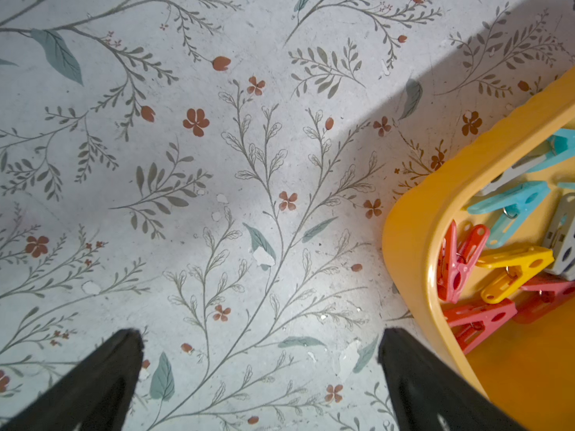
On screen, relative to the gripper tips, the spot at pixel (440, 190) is higher.
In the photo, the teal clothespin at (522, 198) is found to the right of the gripper.
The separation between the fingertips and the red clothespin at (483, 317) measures 6.9 inches.
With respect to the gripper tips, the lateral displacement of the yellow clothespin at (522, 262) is 6.8 inches to the right.
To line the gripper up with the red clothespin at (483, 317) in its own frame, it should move 5.8 inches to the right and 2.7 inches down.
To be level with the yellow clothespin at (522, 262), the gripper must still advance 3.2 inches.
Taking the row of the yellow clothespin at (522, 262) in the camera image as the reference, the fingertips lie below it.
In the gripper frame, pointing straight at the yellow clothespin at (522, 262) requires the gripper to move down.
